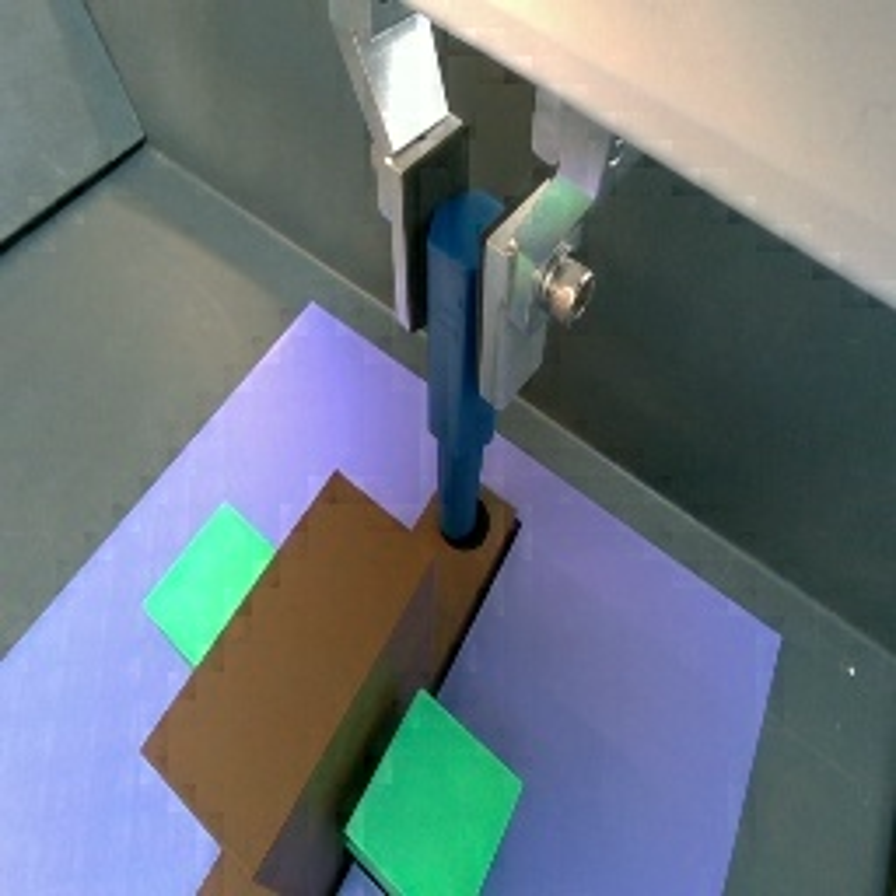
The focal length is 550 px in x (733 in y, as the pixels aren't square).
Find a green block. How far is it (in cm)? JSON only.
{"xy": [435, 817], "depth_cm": 12.4}
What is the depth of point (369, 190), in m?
0.31
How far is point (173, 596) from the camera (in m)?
0.14
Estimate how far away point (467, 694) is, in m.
0.19
